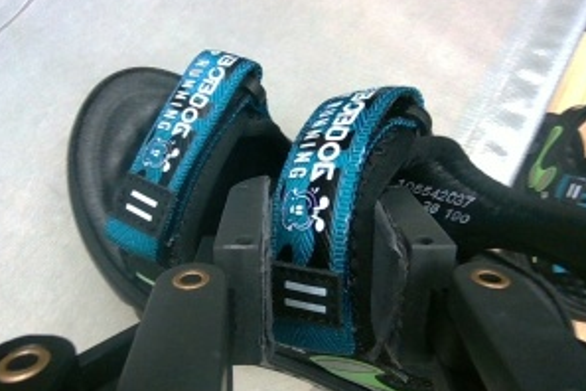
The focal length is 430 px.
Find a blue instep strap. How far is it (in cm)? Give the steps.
Position in the image: (354, 119)
Edges: (294, 346), (365, 91)
Apparent size = √((365 − 294)² + (346 − 91)²) = 265 px
Real size ≈ 6.5 cm
Distance = focal length × real size / apparent size = 430 × 6.5 / 265 = 10.5 cm
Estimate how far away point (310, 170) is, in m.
0.098
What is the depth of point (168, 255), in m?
0.125
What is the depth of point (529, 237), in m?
0.103
